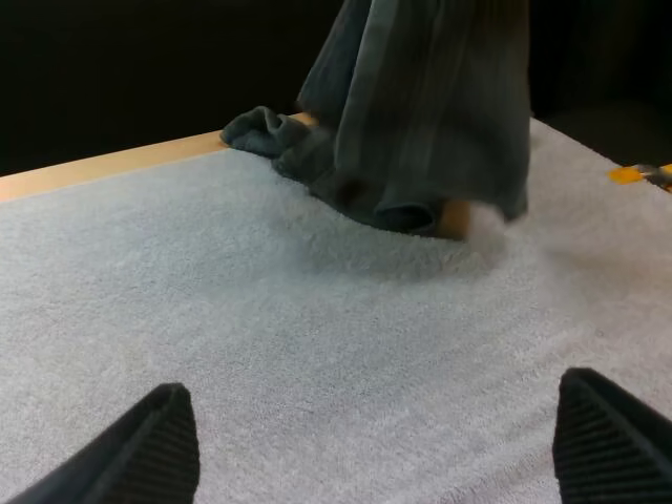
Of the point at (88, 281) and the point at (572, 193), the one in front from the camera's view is the point at (88, 281).
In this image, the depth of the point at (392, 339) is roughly 531 mm.
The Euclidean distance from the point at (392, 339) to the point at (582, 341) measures 159 mm.
